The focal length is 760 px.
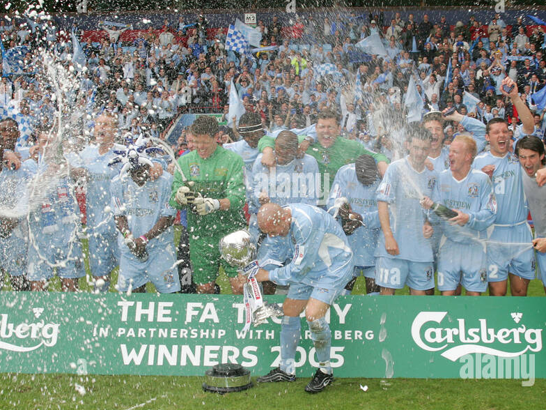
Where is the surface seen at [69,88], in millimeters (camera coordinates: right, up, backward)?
(-5666, 3256, -21353)

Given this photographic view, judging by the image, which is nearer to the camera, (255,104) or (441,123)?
(441,123)

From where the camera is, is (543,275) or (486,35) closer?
(543,275)

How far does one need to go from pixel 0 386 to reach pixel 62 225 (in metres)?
1.68

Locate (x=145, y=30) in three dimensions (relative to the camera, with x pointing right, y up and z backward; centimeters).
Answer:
(-370, 505, -2213)

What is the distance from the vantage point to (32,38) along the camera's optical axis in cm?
2291

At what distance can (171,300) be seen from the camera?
6.14 m

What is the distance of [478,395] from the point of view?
5648 mm

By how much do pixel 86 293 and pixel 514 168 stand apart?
3.86 meters

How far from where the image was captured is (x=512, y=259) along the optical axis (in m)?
6.61

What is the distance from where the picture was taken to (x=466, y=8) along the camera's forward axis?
21.9 meters

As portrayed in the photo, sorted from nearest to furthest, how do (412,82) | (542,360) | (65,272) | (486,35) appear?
1. (542,360)
2. (65,272)
3. (412,82)
4. (486,35)

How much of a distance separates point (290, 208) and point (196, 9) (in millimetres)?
18265

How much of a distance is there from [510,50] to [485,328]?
48.3 feet

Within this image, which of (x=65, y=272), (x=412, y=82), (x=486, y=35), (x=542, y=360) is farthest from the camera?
(x=486, y=35)

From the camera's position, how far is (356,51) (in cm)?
1820

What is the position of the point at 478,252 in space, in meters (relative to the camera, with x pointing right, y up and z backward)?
(1.79, -0.41, -6.56)

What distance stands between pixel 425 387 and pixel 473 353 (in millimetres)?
461

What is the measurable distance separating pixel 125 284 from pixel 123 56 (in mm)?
13894

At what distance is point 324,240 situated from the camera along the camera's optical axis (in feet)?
19.3

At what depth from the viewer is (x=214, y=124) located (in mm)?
6838

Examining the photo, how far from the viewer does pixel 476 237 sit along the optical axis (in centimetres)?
656

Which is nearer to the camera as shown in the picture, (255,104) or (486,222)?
(486,222)
